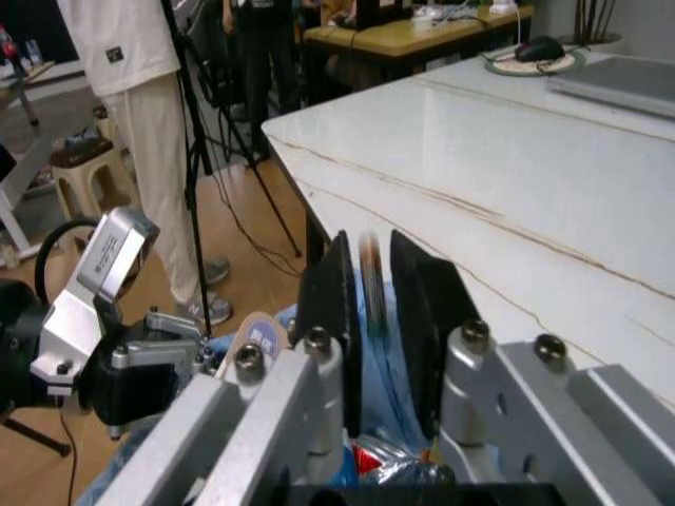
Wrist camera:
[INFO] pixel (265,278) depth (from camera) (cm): 174.7
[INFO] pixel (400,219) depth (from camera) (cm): 42.6
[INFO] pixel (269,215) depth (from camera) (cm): 218.0
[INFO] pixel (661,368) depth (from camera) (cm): 23.9
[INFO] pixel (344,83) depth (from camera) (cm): 216.1
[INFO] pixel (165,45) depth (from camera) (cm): 114.1
